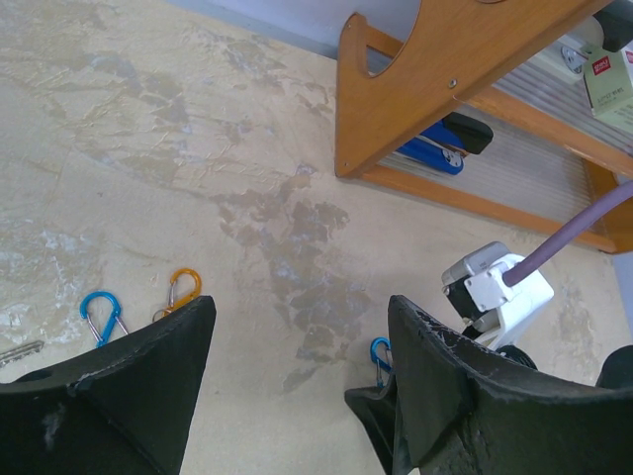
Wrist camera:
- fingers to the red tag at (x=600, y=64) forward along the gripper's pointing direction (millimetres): 259
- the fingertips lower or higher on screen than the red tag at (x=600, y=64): lower
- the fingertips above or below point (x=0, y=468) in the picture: above
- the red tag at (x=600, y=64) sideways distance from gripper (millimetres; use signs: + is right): +257
